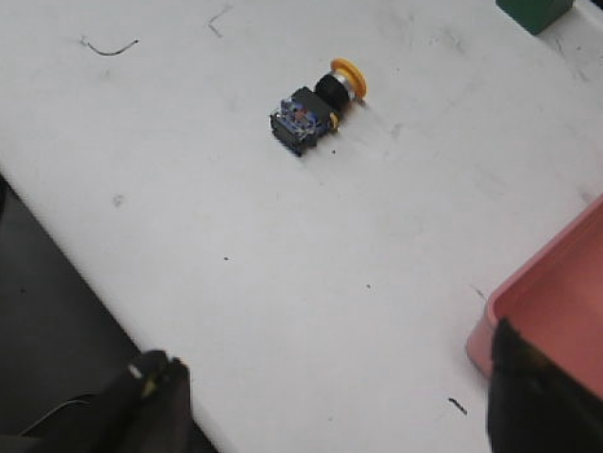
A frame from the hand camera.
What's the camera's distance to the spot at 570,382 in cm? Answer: 9.2 cm.
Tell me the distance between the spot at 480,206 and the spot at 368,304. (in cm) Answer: 11.9 cm.
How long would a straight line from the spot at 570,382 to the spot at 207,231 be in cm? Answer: 40.6 cm.
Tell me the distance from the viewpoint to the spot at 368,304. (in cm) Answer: 46.3 cm.
